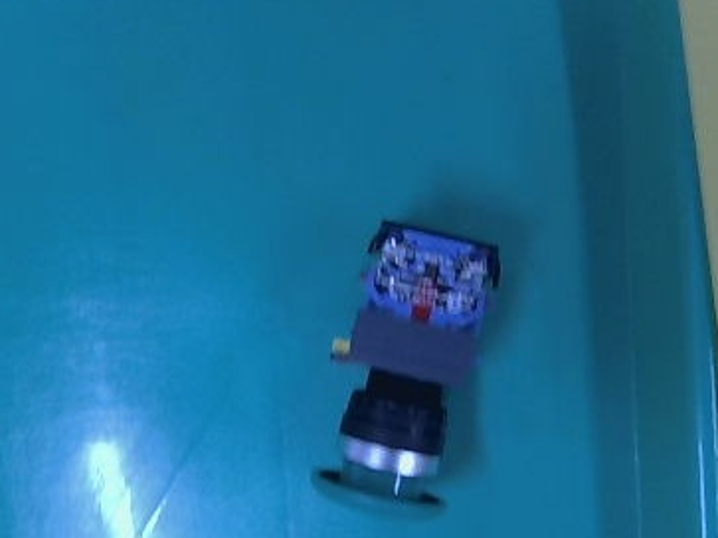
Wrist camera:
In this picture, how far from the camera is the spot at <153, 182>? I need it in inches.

11.0in

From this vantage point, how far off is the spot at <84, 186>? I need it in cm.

28.2cm

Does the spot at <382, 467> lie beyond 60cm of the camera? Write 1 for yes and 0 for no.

0

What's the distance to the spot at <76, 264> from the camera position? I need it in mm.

282mm

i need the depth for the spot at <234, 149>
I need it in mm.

277mm

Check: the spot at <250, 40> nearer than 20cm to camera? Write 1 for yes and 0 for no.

0

